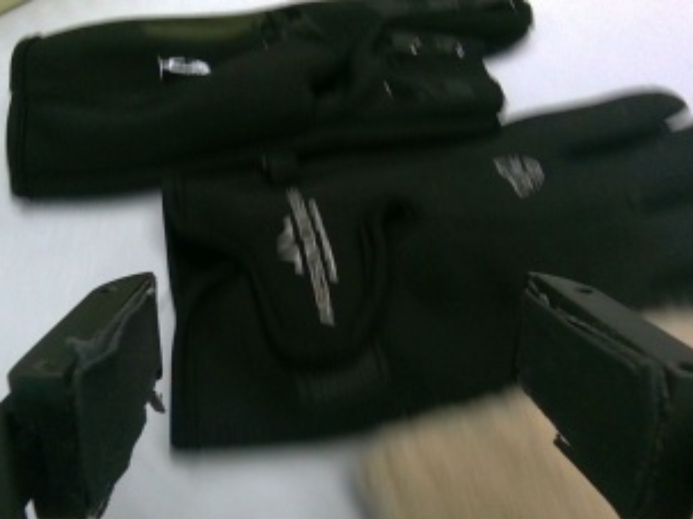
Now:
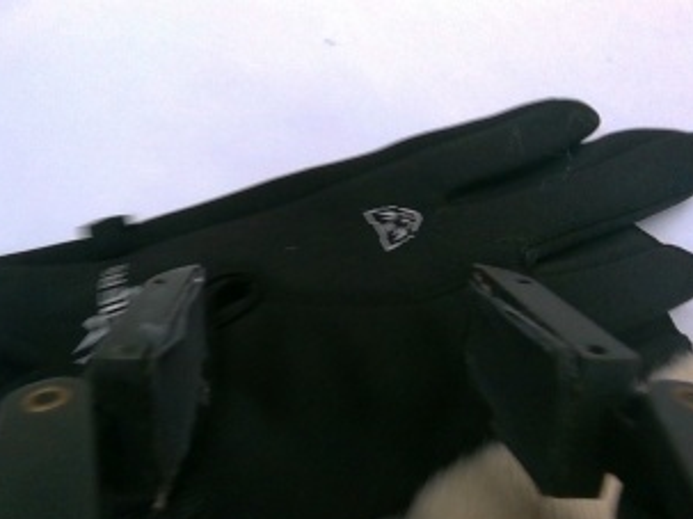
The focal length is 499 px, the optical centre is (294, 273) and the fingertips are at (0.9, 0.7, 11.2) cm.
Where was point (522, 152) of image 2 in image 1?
[622, 130]
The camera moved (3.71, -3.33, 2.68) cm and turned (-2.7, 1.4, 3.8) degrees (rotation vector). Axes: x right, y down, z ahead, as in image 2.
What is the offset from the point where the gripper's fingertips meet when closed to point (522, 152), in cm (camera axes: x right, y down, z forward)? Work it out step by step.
Same point in image 1: (622, 130)
Lens distortion: small
With the camera's turn undone = (622, 130) rotated by (2.7, -1.4, -3.8) degrees = (599, 85)
Disparity in x = 599 − 522 = 77 px
Pixels from centre = 599 − 294 = 305 px
Depth = (focal length × move right − pixels from centre × move ahead) / disparity = (499 × 3.71 − 305 × 2.68) / 77 = (1851.29 − 817.4) / 77 = 1033.89 / 77 = 13.4 cm
Right of the camera = (x − centre x) × depth / focal length = (522 − 294) × 13.4 / 499 = 6.1 cm
Down from the camera = (y − centre y) × depth / focal length = (152 − 273) × 13.4 / 499 = -3.2 cm
Offset = (right, down, depth) − fingertips = (6.1, -3.2, 13.4) − (0.9, 0.7, 11.2) = (5.2, -3.9, 2.2) cm
Is that point where the fingertips would close? no
